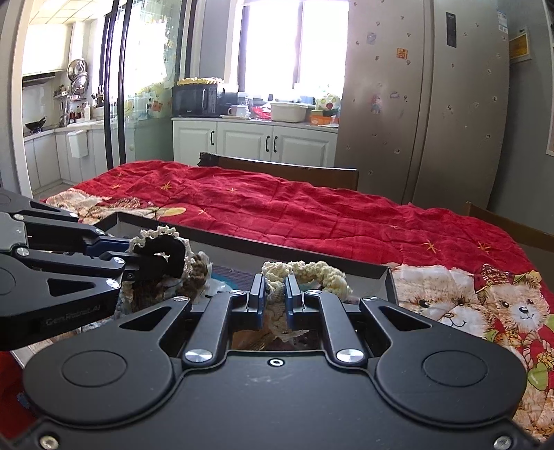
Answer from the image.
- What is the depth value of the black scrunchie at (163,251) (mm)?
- Roughly 176 mm
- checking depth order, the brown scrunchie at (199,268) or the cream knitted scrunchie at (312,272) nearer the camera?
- The cream knitted scrunchie
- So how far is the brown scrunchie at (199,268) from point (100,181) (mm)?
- Roughly 470 mm
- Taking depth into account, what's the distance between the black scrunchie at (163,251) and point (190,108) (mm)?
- Roughly 2034 mm
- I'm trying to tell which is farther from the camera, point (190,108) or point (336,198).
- Point (190,108)
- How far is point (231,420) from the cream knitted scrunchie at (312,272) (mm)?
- Roughly 118 mm
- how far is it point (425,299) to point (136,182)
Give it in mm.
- Roughly 533 mm
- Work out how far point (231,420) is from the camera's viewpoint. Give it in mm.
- Roughly 36 mm
